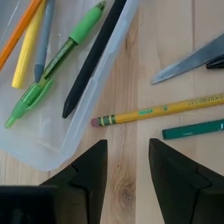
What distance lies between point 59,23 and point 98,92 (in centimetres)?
8.7

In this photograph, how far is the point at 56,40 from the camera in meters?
0.190

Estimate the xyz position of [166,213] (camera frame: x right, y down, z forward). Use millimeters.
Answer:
(22, 41, 81)

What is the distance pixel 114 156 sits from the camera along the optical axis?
6.46 inches

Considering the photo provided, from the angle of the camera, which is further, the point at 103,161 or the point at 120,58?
the point at 120,58

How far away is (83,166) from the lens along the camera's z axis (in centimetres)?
7.2

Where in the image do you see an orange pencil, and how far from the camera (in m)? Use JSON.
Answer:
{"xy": [6, 50], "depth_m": 0.186}

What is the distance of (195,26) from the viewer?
0.164 m

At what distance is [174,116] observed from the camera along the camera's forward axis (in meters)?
0.157

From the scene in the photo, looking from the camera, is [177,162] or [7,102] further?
[7,102]

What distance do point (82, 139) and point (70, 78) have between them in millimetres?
56

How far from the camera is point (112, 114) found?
0.542 ft

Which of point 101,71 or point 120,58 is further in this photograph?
point 120,58

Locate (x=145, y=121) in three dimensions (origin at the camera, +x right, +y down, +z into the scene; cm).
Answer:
(2.7, 0.7, 16.2)

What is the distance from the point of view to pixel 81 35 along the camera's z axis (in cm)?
17.4

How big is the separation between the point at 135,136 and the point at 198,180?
0.100 metres

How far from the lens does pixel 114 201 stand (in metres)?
0.158

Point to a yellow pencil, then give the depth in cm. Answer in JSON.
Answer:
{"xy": [203, 102], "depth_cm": 15.0}

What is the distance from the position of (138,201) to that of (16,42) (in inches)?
6.95

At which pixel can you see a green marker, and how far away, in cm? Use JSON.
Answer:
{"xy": [221, 124], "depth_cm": 14.3}
